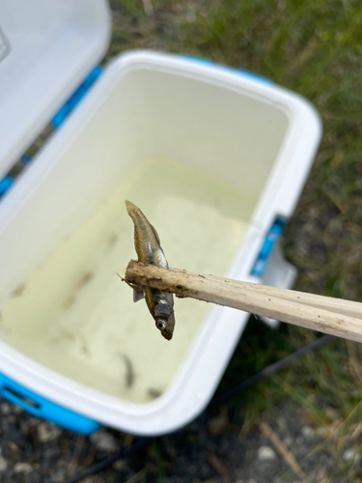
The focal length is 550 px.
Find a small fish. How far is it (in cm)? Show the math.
Pixel: (158, 260)
Endpoints: (129, 201), (167, 339)
Size in the image = √((167 − 129)² + (339 − 201)²) = 143 px
True size ≈ 4.3 cm
Depth = focal length × true size / size in the image = 550 × 4.3 / 143 = 16.5 cm
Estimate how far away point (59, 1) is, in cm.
24.4
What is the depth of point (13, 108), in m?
0.239
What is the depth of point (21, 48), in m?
0.239
